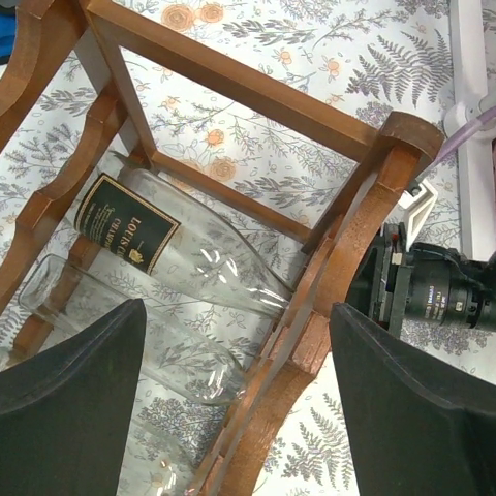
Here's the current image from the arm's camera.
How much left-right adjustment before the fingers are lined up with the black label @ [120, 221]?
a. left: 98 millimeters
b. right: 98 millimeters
a.
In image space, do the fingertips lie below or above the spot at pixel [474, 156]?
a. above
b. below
b.
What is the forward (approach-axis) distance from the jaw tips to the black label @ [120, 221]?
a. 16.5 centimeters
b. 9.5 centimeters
a.
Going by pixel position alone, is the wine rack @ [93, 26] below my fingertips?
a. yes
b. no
b.
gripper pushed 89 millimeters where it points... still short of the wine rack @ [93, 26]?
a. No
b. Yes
b.
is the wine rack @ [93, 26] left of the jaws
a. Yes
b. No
a.
